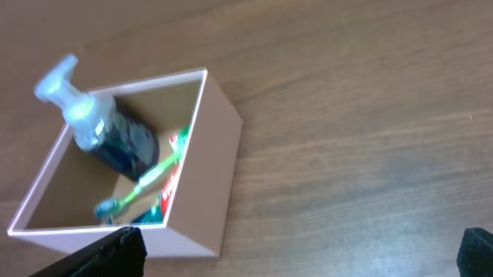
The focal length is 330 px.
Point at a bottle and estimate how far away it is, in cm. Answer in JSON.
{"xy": [112, 135], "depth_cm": 39.2}
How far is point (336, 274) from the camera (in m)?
0.316
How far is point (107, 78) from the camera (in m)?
0.628
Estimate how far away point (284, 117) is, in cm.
44.8
